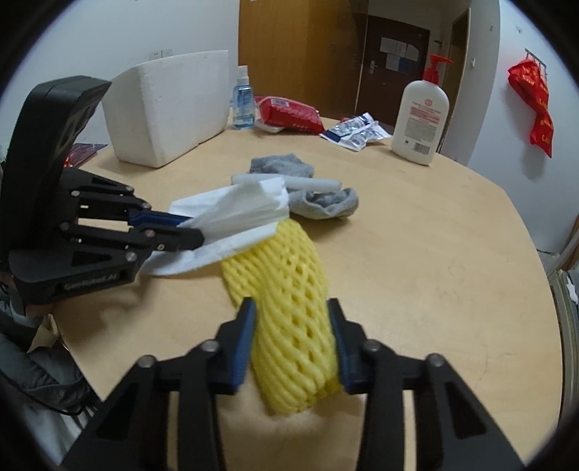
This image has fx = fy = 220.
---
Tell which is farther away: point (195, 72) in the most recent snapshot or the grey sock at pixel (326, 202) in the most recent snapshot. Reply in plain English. That would be point (195, 72) in the most recent snapshot.
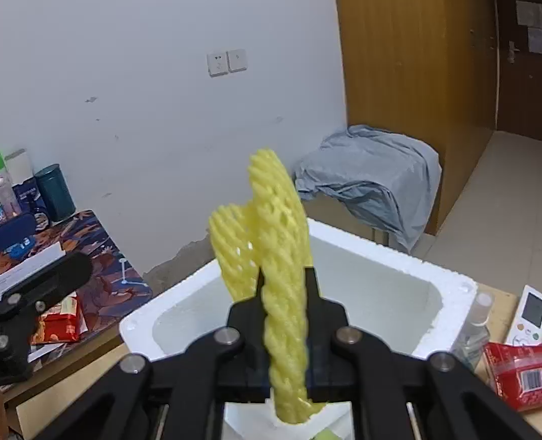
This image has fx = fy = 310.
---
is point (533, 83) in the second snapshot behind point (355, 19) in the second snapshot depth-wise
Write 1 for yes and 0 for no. 1
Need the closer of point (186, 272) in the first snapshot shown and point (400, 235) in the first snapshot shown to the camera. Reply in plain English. I'd say point (186, 272) in the first snapshot shown.
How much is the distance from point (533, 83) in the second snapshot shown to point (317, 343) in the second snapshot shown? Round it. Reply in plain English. It's about 398 centimeters.
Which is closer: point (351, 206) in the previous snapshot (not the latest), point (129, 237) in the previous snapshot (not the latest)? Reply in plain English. It looks like point (129, 237) in the previous snapshot (not the latest) is nearer.
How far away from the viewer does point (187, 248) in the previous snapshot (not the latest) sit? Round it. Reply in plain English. Looks like 16 centimeters.
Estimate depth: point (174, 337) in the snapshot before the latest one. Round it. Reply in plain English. Point (174, 337) in the snapshot before the latest one sits about 12 centimeters away.
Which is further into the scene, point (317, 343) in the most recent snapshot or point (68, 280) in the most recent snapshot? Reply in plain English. The farther one is point (68, 280) in the most recent snapshot.
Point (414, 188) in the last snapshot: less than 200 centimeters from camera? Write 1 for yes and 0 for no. 1
